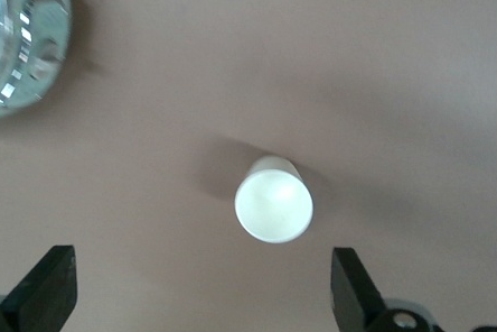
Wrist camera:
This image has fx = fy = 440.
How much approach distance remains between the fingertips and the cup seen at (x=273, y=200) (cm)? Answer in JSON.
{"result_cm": 28.3}

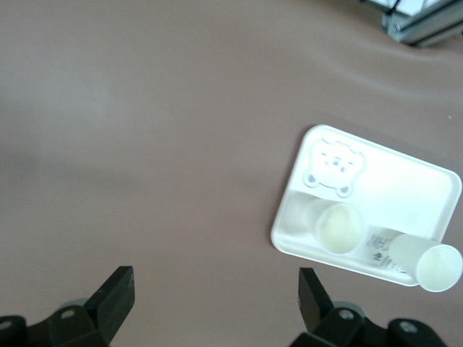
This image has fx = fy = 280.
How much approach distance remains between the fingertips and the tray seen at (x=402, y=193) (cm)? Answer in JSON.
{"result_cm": 32.6}

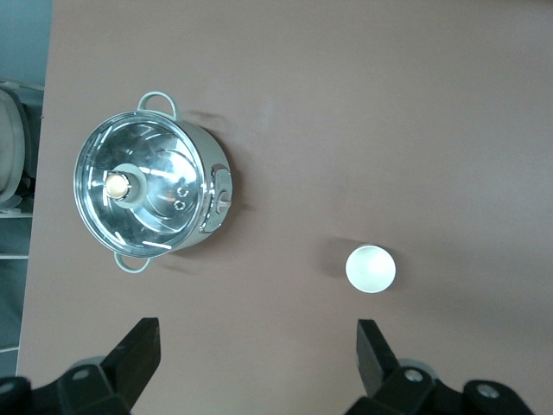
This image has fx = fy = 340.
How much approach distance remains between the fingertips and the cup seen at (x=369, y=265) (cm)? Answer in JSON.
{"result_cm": 38.3}

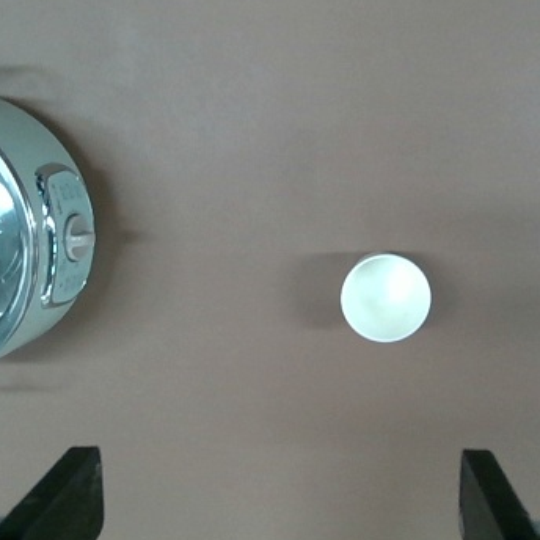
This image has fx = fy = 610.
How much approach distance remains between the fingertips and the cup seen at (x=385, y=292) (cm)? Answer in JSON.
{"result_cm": 37.6}

